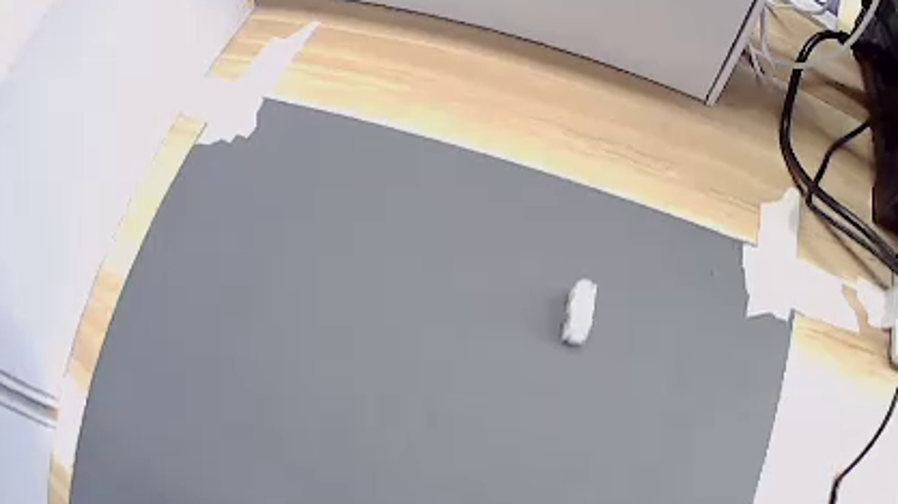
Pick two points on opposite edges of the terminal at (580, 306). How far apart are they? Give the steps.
Real size ≈ 3.4 cm
Edges: (574, 346), (585, 278)
Size in the image = √((585 - 574)² + (346 - 278)²) = 69 px
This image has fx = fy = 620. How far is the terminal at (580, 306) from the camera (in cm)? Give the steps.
Depth = focal length · real size / size in the image = 620 · 3.4 / 69 = 30.6 cm
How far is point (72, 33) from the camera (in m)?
0.206
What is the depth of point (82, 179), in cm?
27.1
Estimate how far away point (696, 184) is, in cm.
35.0
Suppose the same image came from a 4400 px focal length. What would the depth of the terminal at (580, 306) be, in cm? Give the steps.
Depth = focal length · real size / size in the image = 4400 · 3.4 / 69 = 216.8 cm
